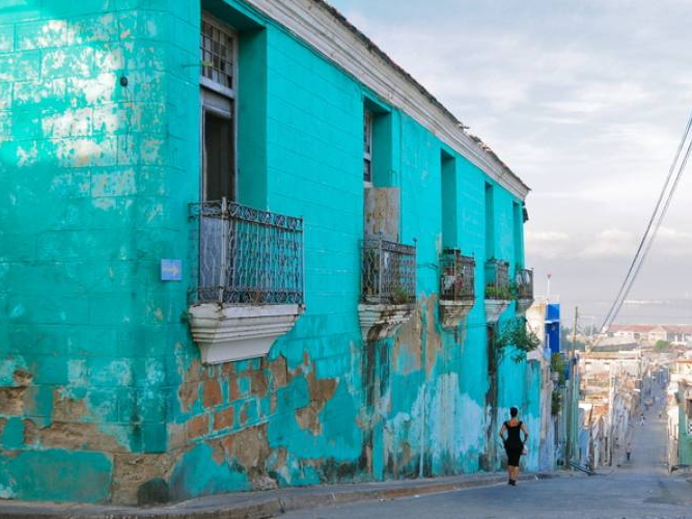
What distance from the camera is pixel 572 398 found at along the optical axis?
1311 inches

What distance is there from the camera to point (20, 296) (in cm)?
570

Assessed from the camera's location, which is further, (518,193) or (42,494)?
(518,193)

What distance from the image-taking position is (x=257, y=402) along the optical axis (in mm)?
6993

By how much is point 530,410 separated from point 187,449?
1704cm

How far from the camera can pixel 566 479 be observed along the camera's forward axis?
17.4 m

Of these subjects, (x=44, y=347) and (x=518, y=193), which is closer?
(x=44, y=347)

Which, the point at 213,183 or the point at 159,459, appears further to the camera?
the point at 213,183

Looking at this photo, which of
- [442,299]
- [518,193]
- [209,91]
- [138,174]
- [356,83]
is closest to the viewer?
[138,174]

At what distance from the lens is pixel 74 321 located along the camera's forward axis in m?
5.56

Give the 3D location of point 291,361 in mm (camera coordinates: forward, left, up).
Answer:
(7620, 522, -969)

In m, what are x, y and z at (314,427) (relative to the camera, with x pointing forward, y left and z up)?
(8.20, 0.32, -1.71)

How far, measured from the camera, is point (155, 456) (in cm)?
547

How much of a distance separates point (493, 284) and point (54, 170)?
37.9ft

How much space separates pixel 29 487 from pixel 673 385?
68645 mm

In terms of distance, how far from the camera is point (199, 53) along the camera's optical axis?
19.8ft

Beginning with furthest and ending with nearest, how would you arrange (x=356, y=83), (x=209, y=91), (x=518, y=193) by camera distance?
(x=518, y=193), (x=356, y=83), (x=209, y=91)

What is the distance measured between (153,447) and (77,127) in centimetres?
230

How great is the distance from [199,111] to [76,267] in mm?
1532

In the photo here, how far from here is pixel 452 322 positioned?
43.3ft

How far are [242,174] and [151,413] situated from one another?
2492 mm

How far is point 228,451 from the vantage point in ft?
21.2

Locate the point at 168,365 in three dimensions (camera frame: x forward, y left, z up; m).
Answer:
(5.52, 1.23, -0.74)
